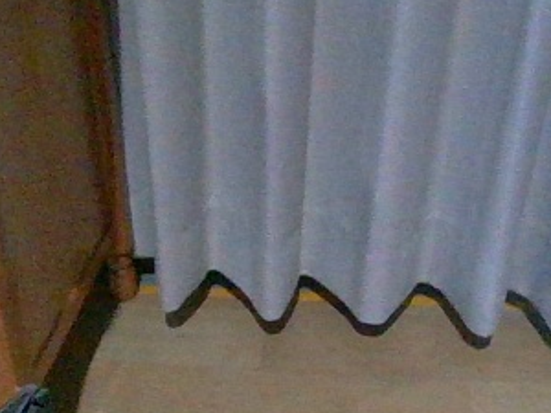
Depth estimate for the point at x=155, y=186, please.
88.1 cm

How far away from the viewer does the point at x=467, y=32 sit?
80.1 cm

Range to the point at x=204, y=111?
86.4 cm

